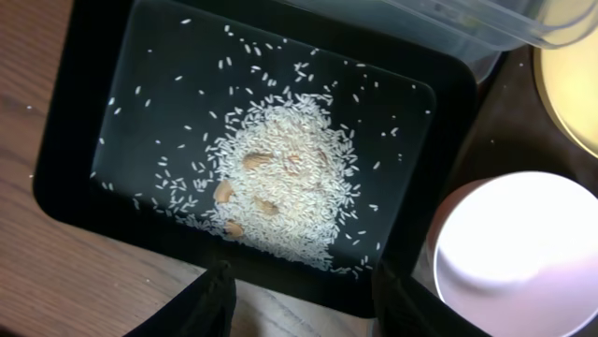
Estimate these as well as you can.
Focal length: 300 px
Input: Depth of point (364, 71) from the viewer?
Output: Maybe 23.1 cm.
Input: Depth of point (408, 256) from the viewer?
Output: Maybe 21.7 cm.
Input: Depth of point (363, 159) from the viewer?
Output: Maybe 23.8 cm.
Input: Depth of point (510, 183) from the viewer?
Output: Maybe 22.6 cm.
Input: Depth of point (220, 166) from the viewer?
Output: Maybe 24.0 cm.
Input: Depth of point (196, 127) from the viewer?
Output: Maybe 23.8 cm.
